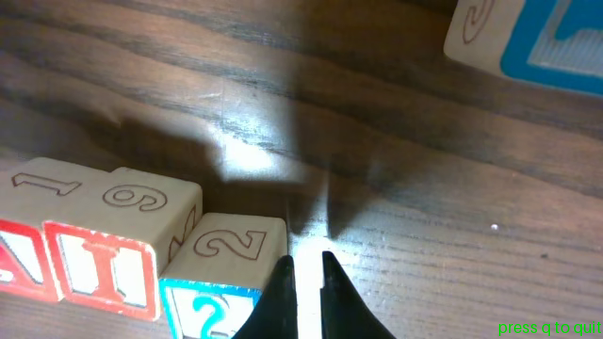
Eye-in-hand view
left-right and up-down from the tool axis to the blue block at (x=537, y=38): 3.6 cm to the right; 7.0 cm up
